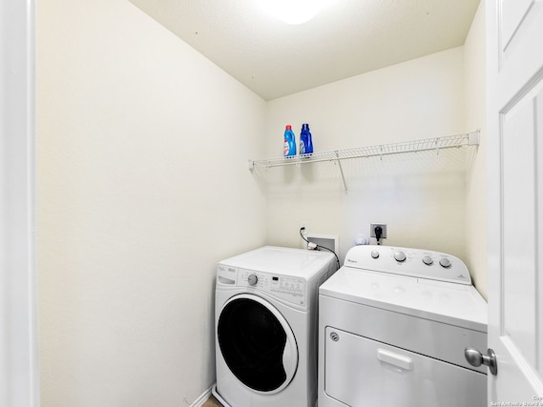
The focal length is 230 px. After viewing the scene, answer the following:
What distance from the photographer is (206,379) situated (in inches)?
62.2

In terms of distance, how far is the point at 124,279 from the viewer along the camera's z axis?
1120 millimetres

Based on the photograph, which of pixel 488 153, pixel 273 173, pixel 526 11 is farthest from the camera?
pixel 273 173

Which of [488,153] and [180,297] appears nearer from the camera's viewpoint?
[488,153]

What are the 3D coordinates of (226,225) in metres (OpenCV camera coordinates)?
(-0.36, 0.17, 1.79)

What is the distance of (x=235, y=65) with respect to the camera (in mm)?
1719

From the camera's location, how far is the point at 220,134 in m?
1.74

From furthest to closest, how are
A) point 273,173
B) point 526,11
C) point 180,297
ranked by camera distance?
point 273,173 → point 180,297 → point 526,11

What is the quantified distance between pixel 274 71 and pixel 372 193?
125 cm

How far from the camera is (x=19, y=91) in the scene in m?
0.41

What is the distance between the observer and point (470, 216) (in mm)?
1375

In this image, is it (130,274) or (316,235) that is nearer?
(130,274)

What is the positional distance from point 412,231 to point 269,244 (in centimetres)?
124

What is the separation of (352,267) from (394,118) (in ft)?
3.81

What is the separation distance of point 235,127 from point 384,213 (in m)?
1.38

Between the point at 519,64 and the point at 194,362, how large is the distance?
2.01 metres

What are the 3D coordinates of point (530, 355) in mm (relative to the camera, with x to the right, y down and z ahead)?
(572, 336, 513)

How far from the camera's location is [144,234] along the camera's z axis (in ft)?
3.97

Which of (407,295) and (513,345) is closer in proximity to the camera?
(513,345)

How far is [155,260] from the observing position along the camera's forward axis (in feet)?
4.13

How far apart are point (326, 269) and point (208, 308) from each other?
88cm

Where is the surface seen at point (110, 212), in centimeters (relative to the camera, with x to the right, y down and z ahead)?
(-77, 4, 107)

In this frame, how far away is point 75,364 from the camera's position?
37.2 inches
